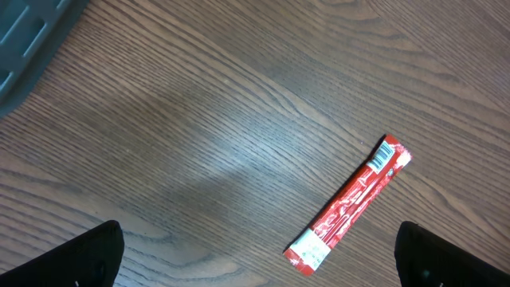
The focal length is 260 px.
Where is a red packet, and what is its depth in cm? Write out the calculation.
Pixel: (307, 252)
Opposite edges: (294, 266), (401, 145)
Size in pixels = √((401 − 294)² + (266 − 145)²) = 162 px
Real size ≈ 15.7 cm
Distance from the camera = focal length × real size ÷ size in pixels = 260 × 15.7 ÷ 162 = 25.2 cm
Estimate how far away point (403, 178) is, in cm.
26.8
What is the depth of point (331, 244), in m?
0.24
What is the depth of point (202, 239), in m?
0.22
